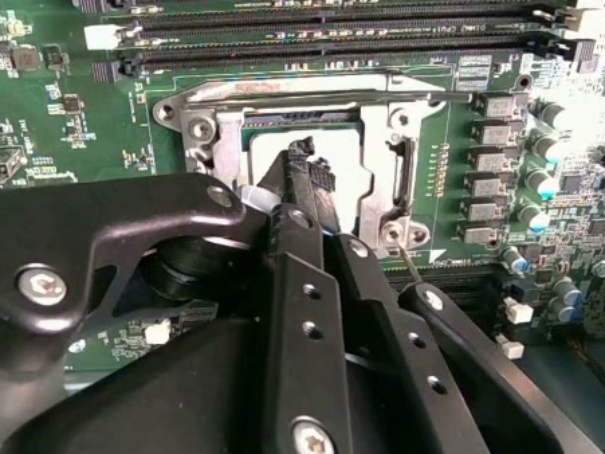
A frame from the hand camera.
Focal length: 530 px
Tell me if point (307, 176) is farther away than point (336, 357). True or false?
True.

distance from camera to point (2, 247)? I need it in centimetres. Roughly is fine.
7cm.

Is point (217, 262) more distant from the camera than 26cm? True or false?
False.

